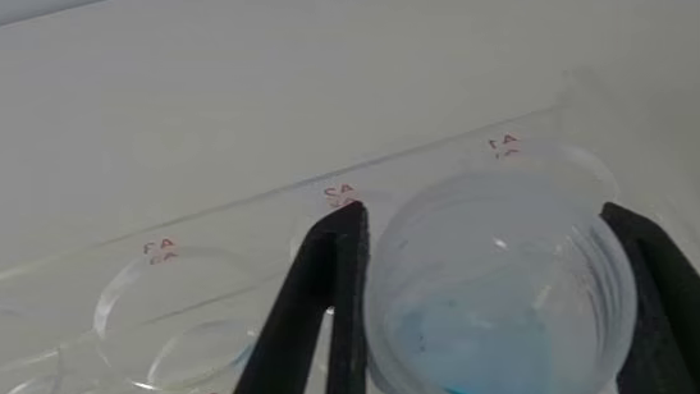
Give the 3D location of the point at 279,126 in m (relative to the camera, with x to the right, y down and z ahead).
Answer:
(-0.024, -0.024, 0.296)

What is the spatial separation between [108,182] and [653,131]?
0.19 meters

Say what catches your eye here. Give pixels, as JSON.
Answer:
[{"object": "clear rack", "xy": [32, 366]}]

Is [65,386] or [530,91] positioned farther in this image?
[530,91]

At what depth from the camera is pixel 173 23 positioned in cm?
33.6

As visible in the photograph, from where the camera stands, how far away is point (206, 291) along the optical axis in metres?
0.25

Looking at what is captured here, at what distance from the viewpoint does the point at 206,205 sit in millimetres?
274

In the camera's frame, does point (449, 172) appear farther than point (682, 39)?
No

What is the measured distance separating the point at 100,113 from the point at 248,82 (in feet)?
0.18

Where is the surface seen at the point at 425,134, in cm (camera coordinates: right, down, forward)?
(2.7, -2.1, 28.9)

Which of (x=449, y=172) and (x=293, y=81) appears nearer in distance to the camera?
(x=449, y=172)

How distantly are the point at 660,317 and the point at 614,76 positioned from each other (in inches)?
8.72

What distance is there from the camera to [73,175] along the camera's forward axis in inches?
11.30

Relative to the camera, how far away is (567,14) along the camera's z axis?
32.5 cm

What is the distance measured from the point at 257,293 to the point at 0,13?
0.17 m

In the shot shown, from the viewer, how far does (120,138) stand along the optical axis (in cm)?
29.7

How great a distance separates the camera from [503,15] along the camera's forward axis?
327 mm

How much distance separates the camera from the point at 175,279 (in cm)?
25.6
